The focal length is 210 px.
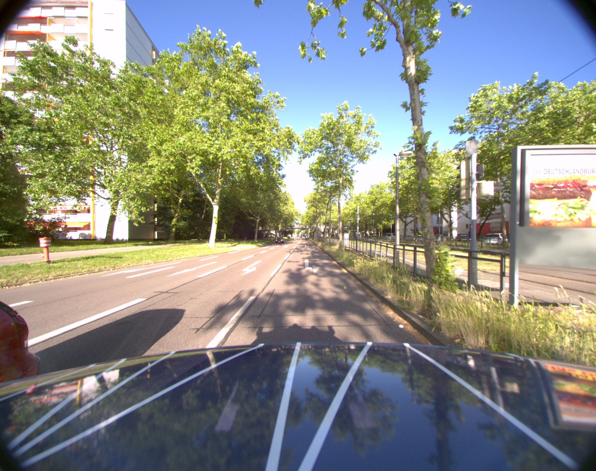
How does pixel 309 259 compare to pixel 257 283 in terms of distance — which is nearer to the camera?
pixel 257 283

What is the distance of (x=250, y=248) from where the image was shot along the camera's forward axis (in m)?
28.8

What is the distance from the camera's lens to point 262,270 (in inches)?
412

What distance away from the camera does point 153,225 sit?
1638 inches

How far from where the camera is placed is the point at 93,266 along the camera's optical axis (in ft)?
35.1

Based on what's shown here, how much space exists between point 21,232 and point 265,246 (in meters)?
23.1

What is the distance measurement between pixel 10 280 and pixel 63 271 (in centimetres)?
176

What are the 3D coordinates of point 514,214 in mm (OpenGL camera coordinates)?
(3372, 360, -3278)

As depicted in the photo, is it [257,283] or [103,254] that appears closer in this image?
[257,283]

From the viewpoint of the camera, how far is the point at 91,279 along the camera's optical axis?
9007 mm

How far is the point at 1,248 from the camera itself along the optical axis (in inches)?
513

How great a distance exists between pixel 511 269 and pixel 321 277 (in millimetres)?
5694

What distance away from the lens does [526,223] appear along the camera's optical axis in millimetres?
3168

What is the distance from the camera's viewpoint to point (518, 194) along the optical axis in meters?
3.20

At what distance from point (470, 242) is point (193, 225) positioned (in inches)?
1565

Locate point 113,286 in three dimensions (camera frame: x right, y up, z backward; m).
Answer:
(-6.88, -1.80, -7.74)

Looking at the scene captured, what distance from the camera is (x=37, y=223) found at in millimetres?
17204

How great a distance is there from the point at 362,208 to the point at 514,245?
5135 centimetres

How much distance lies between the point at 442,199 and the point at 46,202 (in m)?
22.9

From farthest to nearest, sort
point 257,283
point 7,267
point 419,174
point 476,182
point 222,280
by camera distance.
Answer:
1. point 7,267
2. point 222,280
3. point 257,283
4. point 476,182
5. point 419,174

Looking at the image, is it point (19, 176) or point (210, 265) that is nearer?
point (210, 265)

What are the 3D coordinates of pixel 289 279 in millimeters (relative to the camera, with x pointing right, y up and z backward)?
(-361, -1613, -8082)

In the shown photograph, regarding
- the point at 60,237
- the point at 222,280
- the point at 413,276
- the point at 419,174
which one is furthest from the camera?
the point at 60,237
